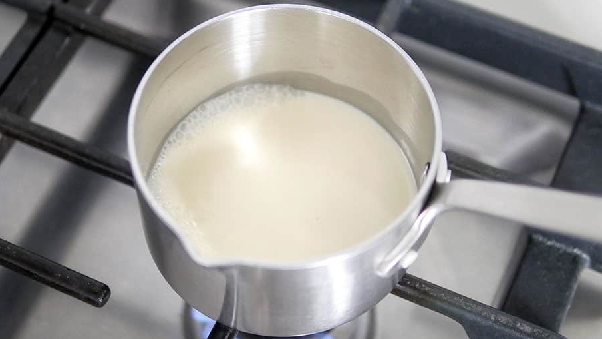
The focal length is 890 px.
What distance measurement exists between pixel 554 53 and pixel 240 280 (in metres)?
0.29

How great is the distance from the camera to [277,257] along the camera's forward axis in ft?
1.40

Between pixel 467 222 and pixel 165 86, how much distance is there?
8.4 inches

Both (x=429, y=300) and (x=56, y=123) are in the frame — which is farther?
(x=56, y=123)

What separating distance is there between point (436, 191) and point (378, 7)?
233 mm

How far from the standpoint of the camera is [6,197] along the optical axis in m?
0.54

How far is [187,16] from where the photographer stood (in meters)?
0.64

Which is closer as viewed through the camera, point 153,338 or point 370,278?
point 370,278

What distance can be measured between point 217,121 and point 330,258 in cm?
16

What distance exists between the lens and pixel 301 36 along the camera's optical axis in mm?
474

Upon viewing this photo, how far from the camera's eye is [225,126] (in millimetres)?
489

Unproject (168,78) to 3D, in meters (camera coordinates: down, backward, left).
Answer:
(-0.05, -0.45, 0.07)

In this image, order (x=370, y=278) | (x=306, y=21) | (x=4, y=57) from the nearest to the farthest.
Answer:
(x=370, y=278)
(x=306, y=21)
(x=4, y=57)

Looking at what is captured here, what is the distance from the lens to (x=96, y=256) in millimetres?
529

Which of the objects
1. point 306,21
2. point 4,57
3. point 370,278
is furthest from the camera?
point 4,57

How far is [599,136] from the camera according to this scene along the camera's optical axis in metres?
0.57

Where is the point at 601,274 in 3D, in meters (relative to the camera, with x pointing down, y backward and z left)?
(0.06, -0.54, -0.18)

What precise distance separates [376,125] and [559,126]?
0.55ft

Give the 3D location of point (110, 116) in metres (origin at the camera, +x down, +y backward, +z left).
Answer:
(-0.03, -0.59, 0.13)

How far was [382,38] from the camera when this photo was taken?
443 mm

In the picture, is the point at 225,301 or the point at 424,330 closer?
the point at 225,301

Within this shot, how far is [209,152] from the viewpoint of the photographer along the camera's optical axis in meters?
0.48

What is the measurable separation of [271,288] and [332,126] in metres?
0.15
